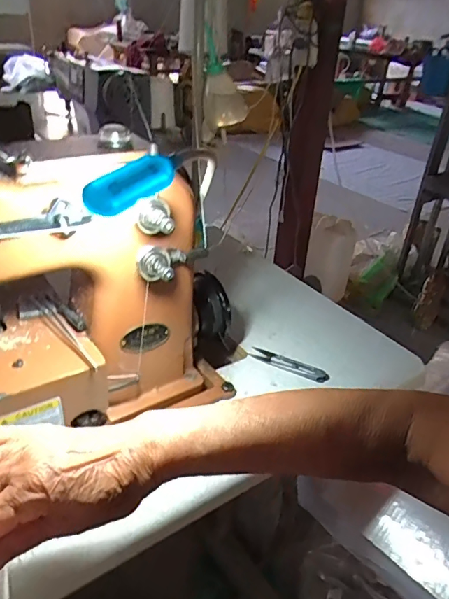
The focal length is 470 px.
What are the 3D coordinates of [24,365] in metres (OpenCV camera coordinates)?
(-0.184, 0.061, 0.427)

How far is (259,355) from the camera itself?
0.609 metres

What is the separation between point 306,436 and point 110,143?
29.8cm

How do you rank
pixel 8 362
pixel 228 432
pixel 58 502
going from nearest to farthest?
pixel 58 502, pixel 228 432, pixel 8 362

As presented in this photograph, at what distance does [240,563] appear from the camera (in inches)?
40.29

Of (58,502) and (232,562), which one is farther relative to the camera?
(232,562)

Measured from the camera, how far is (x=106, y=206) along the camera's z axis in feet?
0.968

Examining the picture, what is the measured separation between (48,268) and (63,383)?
0.106 meters

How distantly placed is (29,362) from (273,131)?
1.650m

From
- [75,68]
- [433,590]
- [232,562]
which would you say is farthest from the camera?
[75,68]

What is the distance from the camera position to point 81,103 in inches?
59.80

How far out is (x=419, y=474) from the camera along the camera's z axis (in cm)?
34.2

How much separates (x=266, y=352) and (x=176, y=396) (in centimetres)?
14.9

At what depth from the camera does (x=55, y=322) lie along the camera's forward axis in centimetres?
48.1

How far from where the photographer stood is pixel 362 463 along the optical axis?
34.6 centimetres

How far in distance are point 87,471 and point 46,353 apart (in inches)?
7.07

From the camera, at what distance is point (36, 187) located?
365mm

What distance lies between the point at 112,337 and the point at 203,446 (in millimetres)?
184

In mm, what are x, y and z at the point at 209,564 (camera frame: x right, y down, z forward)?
(-33, 579, 1018)

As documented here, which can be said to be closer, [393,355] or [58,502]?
[58,502]

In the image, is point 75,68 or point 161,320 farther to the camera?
point 75,68

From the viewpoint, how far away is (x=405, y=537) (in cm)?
62.4

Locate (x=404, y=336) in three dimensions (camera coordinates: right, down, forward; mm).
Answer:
(697, 145, 1802)
